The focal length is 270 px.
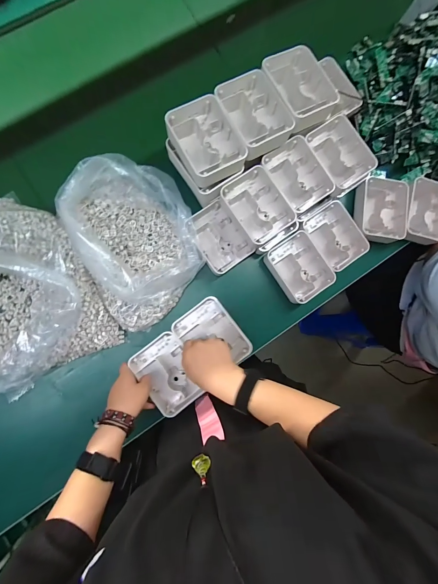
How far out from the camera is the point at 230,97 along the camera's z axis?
459mm

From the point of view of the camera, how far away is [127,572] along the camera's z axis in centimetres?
19.1

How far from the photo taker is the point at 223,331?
0.52m

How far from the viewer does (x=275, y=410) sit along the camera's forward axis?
0.37m

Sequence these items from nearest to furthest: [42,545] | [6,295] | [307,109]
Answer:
[42,545] < [307,109] < [6,295]

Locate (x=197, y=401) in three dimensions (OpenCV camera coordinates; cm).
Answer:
(-3.9, 19.5, 48.0)

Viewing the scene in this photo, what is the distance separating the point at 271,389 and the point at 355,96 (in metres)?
0.62

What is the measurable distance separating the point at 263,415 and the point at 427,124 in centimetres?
63.8

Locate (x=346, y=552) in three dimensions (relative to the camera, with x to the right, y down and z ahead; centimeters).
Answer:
(7.5, 15.3, 15.8)

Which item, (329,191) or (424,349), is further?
(424,349)

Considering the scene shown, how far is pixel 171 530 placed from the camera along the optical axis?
0.698 ft

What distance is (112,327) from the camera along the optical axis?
51.4 cm

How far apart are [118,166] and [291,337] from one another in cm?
139.1

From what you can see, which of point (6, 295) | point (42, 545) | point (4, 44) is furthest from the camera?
point (4, 44)

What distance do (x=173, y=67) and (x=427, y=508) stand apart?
2.547 feet

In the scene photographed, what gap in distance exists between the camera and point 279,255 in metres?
0.57

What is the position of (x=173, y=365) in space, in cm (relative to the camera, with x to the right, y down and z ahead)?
(-8.6, 13.8, 50.7)

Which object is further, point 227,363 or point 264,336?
point 264,336

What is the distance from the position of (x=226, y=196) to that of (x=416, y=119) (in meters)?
0.41

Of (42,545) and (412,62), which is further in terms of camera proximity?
(412,62)

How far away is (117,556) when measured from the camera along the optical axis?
0.21m

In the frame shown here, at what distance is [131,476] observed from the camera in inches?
15.17

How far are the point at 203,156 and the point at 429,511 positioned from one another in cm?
52.7
